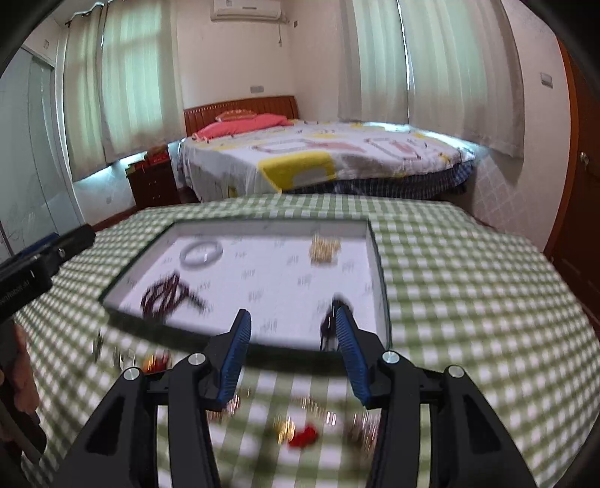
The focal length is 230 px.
Q: Which sits closer to the camera, the spot at pixel [403, 228] or the spot at pixel [459, 309], in this frame? Reply in plain English.
A: The spot at pixel [459, 309].
Q: Which sits closer to the camera, the spot at pixel [221, 145] or the spot at pixel [345, 252], in this frame? Reply in plain English.
A: The spot at pixel [345, 252].
Q: Which sits closer to the camera, the spot at pixel [211, 113] or the spot at pixel [419, 86], in this frame? Reply in plain English.
A: The spot at pixel [419, 86].
Q: Let me know the depth of the spot at pixel [302, 76]. Reply in plain English.
A: Close to 2.131 meters.
Q: What's the 3D distance the spot at pixel [403, 228] to the spot at pixel [302, 76]? Reply in plain English.
A: 2.781 meters or so.
Q: What distance separates the spot at pixel [459, 309] from the spot at pixel [345, 252]? Reply in plain English.
A: Around 0.169 meters.
